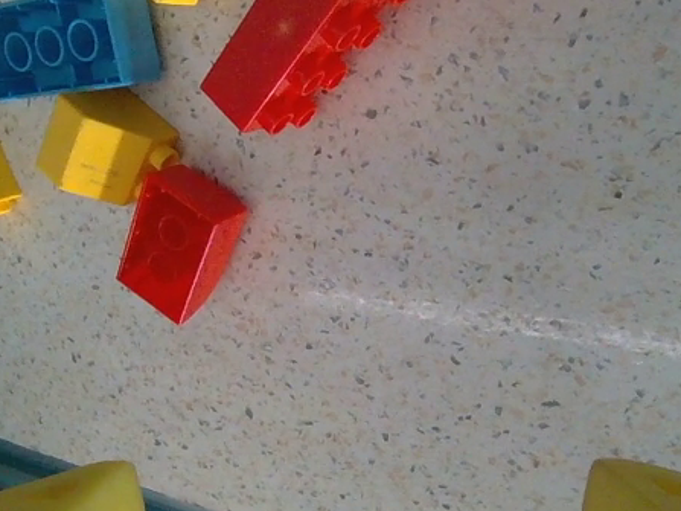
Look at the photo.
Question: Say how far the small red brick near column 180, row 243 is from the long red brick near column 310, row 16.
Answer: approx. 9.3 cm

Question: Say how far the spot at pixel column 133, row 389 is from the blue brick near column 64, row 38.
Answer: approx. 15.6 cm

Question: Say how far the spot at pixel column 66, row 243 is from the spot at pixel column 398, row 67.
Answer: approx. 17.2 cm

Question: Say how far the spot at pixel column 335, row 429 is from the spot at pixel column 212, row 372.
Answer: approx. 5.9 cm

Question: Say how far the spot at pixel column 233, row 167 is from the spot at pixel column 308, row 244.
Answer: approx. 3.9 cm

